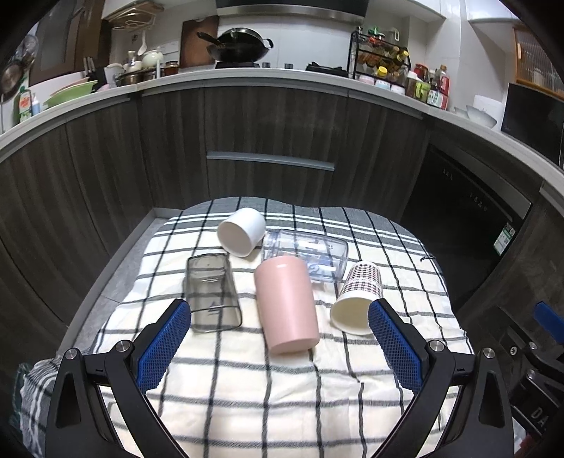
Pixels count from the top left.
Prompt: the move from the pink cup at [284, 293] to the cloth at [226, 398] in camera left/right, up/down, forward/back? Roughly is fine.
Response: left by 0.07 m, down by 0.11 m and back by 0.05 m

Prompt: If the robot picked up the cloth at [226, 398] and carried it over to the white cup at [241, 231], would it move up or down in the image?
Response: up

Prompt: Considering the gripper fingers open to 0.052 m, is the pink cup at [284, 293] too wide to fit between them? Yes or no?
Response: yes

Prompt: Is the white cup at [241, 231] narrow enough for the fingers, given they open to 0.2 m? Yes or no?
Response: yes

Prompt: If the robot picked up the cloth at [226, 398] and set it down at the white cup at [241, 231], would the object move farther from the camera or closer to the camera?
Response: farther

